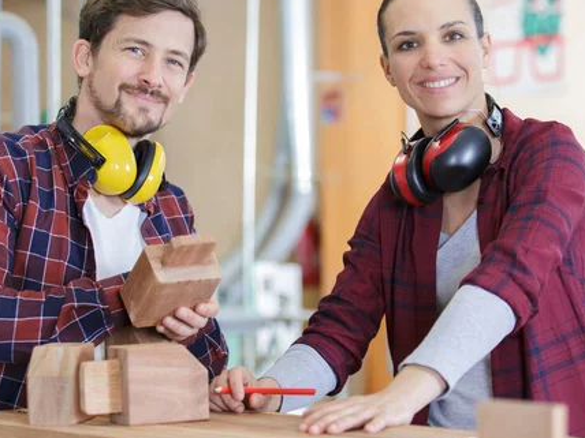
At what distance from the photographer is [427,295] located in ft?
5.13

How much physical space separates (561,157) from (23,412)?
31.7 inches

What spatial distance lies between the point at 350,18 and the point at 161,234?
197 inches

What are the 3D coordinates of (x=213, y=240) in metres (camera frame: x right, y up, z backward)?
(-0.09, -0.03, -1.25)

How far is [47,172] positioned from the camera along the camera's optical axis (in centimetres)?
157

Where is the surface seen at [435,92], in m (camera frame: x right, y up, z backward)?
(0.21, 0.19, -1.57)

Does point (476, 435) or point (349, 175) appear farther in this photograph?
point (349, 175)

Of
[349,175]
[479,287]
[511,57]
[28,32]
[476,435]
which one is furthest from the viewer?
[349,175]

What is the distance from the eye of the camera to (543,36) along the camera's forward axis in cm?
549

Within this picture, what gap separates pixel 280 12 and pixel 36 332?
191 inches

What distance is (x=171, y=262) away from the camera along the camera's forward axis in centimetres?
126

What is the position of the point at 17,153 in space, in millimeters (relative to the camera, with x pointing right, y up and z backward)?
(-410, 98, -1560)

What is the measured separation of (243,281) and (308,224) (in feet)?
5.32

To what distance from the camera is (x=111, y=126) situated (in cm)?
165

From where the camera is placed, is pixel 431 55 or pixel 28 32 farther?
pixel 28 32

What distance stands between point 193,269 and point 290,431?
0.77 ft

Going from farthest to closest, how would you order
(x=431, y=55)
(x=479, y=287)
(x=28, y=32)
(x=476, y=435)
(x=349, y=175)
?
1. (x=349, y=175)
2. (x=28, y=32)
3. (x=431, y=55)
4. (x=479, y=287)
5. (x=476, y=435)

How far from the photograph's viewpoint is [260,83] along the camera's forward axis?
22.3ft

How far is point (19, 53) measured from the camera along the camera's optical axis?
2875 millimetres

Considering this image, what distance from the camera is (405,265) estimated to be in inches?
63.1

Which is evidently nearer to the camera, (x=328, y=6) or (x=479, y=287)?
(x=479, y=287)

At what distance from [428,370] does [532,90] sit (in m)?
4.47

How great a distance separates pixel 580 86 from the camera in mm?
5344
